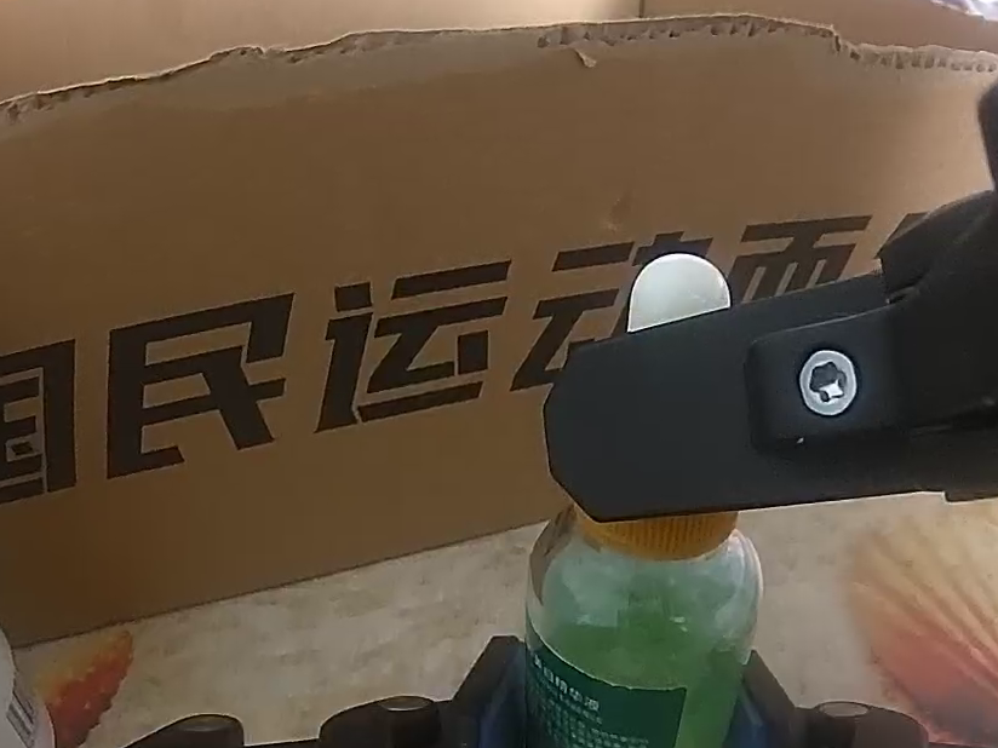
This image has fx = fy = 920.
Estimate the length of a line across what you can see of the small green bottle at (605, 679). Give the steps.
True size ~ 2.7 cm
Endpoints: (527, 675), (738, 686)
Size in pixels = sqrt((738 - 527)**2 + (686 - 675)**2) = 211 px
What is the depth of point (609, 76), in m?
0.14
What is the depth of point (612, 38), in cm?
13.8
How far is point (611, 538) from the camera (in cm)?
10.3
